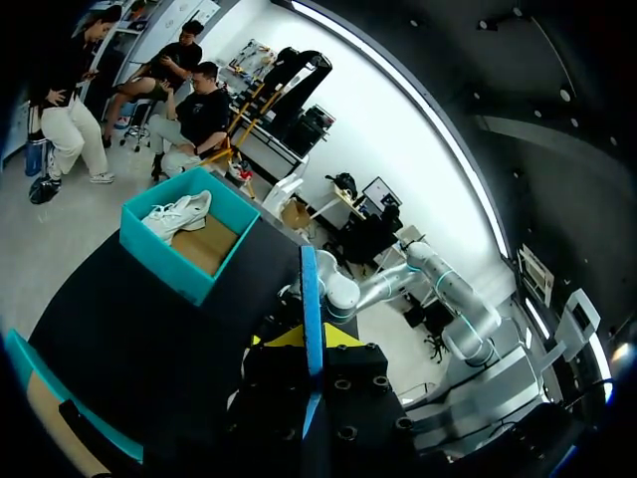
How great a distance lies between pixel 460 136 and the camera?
2.174 meters

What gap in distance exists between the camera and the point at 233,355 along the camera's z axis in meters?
0.456

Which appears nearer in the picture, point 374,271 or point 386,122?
point 386,122

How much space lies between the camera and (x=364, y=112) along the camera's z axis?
2.487 meters

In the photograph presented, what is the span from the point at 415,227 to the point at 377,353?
3.704m

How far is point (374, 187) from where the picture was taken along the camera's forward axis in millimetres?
3027

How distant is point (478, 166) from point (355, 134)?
6.424 ft

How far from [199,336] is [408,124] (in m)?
3.305

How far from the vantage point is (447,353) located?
3.533 metres

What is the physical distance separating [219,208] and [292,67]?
6.051ft

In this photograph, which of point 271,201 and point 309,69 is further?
point 271,201

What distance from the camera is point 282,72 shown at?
1.604 metres

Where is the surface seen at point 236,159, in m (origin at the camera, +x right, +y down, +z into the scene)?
(-0.897, -0.940, 2.095)

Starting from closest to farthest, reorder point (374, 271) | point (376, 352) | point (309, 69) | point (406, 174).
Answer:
point (376, 352)
point (309, 69)
point (406, 174)
point (374, 271)

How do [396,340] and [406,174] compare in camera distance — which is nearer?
[396,340]

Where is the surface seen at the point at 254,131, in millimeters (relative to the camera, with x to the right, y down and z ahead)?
(-945, -1695, 2760)

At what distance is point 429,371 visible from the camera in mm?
2756

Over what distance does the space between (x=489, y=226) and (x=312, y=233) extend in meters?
3.578

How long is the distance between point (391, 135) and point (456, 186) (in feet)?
4.720

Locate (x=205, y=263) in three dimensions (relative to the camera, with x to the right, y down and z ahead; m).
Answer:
(-0.340, 0.059, 0.578)

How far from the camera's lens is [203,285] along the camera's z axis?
417mm

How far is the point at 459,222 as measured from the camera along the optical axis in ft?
10.617

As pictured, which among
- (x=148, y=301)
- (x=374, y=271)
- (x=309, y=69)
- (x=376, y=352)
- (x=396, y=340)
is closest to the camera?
(x=376, y=352)
